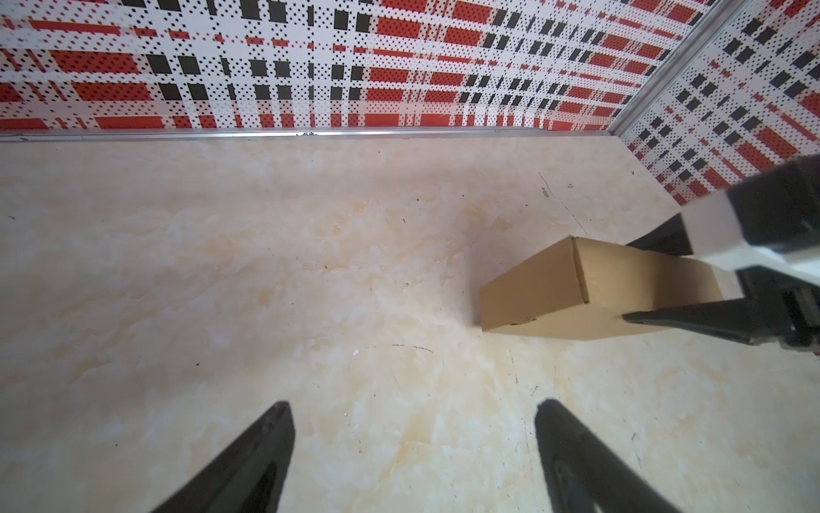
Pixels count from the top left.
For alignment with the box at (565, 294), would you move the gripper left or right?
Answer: Right
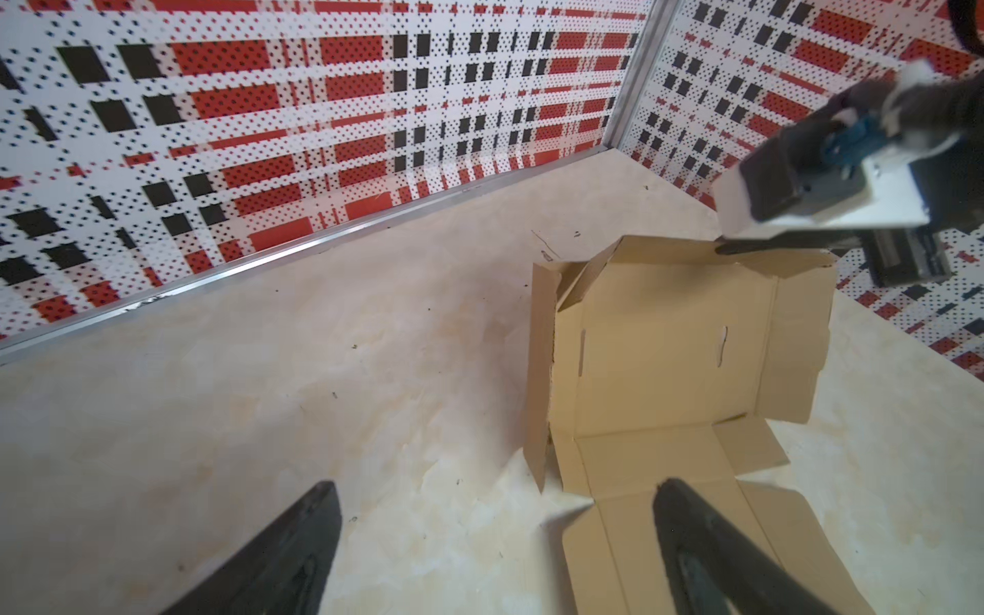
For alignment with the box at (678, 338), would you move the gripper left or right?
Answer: Right
